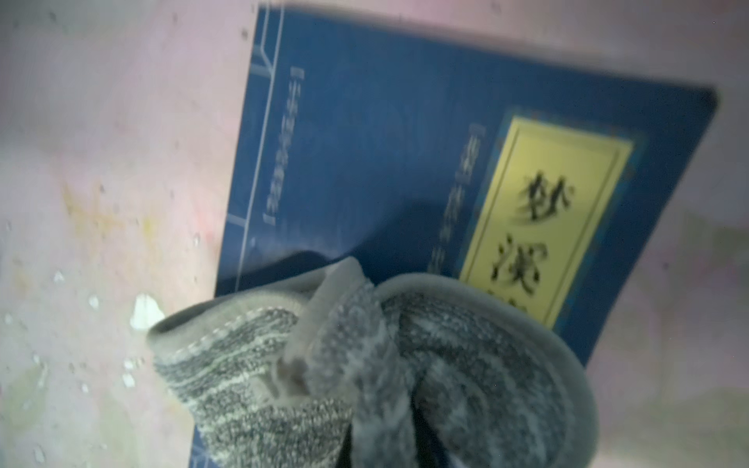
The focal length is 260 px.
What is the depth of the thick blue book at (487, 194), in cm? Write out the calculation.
Physical span ≈ 14.6 cm
Opposite edges: (237, 148), (653, 226)
Span in the image = √((653 - 237)² + (226 - 148)²) = 423 px
Depth = focal length · physical span / span in the image = 260 · 14.6 / 423 = 9.0 cm
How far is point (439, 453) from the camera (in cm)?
6.3
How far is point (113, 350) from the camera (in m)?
0.132
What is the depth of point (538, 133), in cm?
8.4
